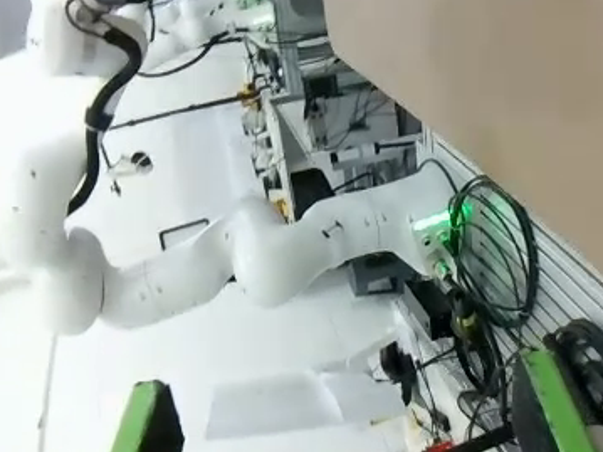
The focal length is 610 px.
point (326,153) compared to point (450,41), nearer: Point (450,41)
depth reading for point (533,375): 12.1cm
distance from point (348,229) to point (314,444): 241.0cm
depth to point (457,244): 97.8cm
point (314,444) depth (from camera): 309.6cm
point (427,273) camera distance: 104.9cm
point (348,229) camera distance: 98.0cm
